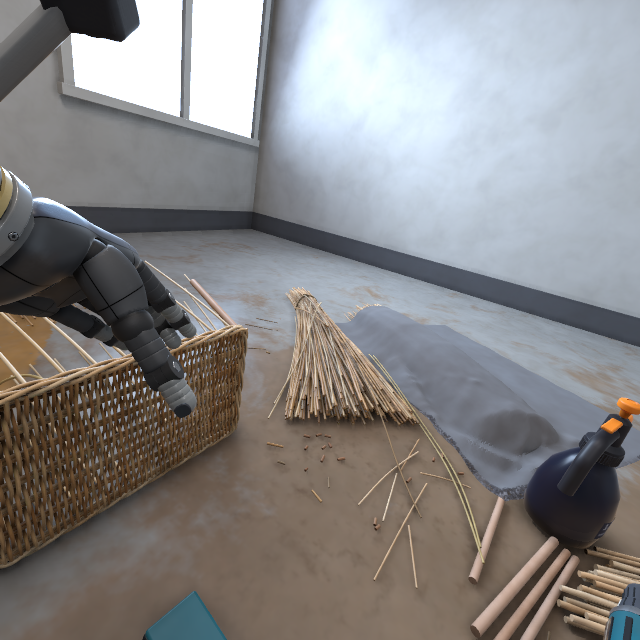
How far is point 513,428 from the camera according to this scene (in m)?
0.884

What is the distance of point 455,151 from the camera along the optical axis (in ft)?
7.240

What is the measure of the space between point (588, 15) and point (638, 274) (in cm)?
139.7

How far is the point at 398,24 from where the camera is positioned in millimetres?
2193

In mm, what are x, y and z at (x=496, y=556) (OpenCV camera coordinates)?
(316, 423, 601)

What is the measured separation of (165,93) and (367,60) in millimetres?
1377

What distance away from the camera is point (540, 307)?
7.121ft

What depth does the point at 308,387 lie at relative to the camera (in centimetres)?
90.9

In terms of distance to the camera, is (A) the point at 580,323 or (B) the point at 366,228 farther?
(B) the point at 366,228

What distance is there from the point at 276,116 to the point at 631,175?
2.446m

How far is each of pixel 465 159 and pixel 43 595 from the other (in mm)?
2598

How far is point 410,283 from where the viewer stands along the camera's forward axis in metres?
2.374

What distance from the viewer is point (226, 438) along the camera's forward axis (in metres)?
0.739

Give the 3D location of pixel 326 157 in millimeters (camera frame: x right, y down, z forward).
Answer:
(52, -1289, 2666)

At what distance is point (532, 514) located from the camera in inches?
26.73

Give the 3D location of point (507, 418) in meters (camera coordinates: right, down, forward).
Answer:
(0.498, 0.262, 0.893)

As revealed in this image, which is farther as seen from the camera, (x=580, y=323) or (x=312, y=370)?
(x=580, y=323)

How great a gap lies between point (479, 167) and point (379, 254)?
867 millimetres

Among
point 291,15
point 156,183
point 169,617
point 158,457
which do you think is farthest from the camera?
point 291,15

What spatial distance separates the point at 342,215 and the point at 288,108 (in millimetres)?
975

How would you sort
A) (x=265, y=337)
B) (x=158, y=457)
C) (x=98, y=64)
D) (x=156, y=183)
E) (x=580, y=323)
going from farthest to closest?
(x=156, y=183), (x=580, y=323), (x=98, y=64), (x=265, y=337), (x=158, y=457)

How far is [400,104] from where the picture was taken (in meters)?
2.304

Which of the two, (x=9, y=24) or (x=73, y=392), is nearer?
(x=73, y=392)
